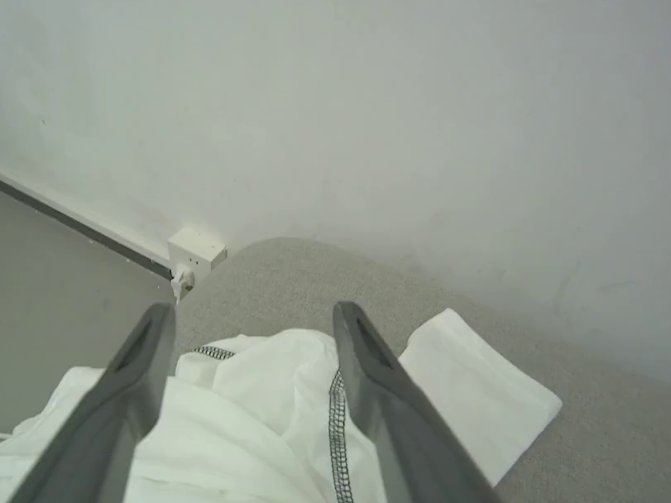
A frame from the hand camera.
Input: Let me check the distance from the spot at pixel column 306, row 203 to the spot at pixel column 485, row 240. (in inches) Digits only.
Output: 8.8
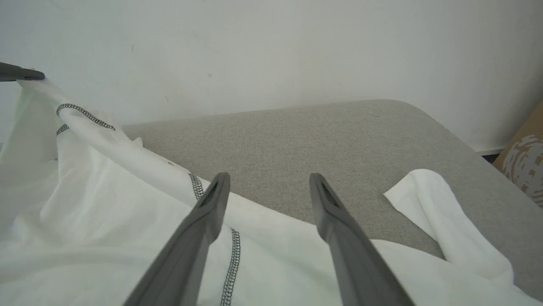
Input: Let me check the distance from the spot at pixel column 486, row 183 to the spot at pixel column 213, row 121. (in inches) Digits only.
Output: 16.6
